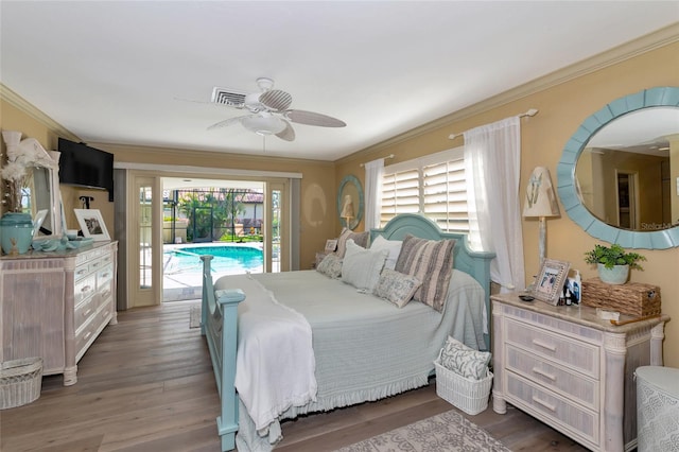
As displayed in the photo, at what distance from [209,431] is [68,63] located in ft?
8.69

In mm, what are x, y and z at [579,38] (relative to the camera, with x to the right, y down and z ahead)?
(1421, -1107, 1899)

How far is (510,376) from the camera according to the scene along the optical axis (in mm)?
2154

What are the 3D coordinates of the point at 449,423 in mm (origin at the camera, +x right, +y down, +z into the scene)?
(720, 1297, 2105)

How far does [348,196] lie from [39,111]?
3666mm

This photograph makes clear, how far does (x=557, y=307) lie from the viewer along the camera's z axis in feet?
6.49

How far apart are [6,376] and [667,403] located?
3975 mm

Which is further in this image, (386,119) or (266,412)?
(386,119)

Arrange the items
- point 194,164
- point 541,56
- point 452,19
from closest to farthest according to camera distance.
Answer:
point 452,19, point 541,56, point 194,164

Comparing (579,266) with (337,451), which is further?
(579,266)

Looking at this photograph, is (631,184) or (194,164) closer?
(631,184)

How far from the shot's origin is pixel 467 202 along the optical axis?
3.04 meters

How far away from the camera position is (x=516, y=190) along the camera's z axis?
8.54ft

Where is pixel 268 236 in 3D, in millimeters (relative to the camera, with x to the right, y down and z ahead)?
(-1245, 178, 5668)

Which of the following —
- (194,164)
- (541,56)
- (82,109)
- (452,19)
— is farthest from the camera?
(194,164)

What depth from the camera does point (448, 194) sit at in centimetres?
335

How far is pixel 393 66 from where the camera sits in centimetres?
223

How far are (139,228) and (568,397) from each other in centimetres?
539

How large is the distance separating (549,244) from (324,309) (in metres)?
1.78

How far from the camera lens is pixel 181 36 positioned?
1872 mm

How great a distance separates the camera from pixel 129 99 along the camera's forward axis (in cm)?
287

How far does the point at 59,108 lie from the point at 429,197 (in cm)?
385

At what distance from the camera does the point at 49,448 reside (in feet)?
6.18
